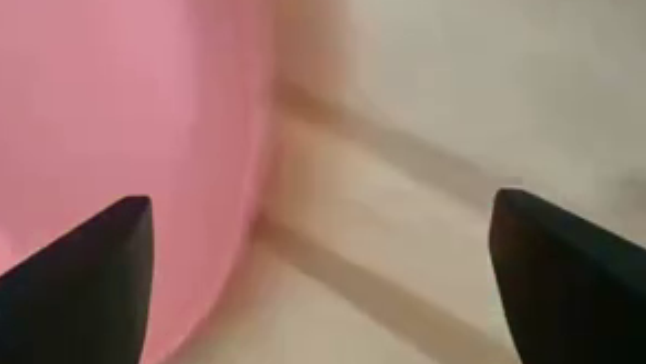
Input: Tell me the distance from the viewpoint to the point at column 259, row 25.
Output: 8.2 inches.
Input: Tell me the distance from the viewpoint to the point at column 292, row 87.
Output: 8.2 inches.
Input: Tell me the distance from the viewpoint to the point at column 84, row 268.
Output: 3.0 inches.
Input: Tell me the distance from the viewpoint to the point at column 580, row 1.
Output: 6.3 inches.
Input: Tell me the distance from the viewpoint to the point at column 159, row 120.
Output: 9.4 inches.
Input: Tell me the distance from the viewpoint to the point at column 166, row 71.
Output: 9.2 inches.
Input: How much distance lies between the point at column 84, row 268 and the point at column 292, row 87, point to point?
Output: 5.4 inches.
